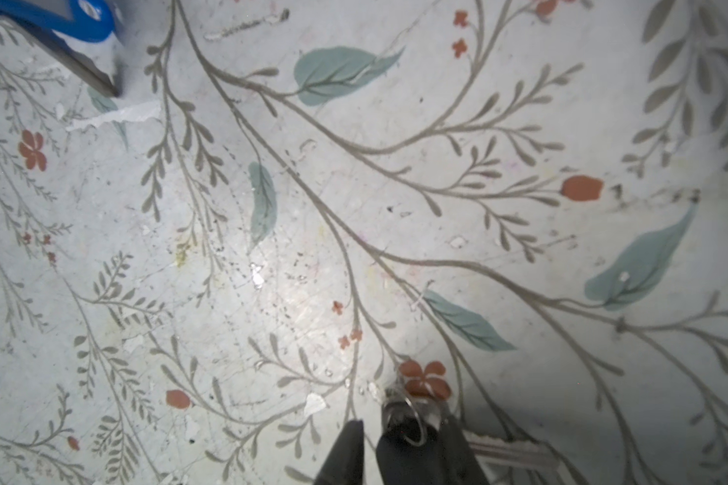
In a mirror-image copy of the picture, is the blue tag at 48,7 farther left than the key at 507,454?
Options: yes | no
no
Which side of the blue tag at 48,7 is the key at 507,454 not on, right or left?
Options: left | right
left
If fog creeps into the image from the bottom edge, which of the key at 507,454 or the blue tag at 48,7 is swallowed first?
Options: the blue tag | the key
the key
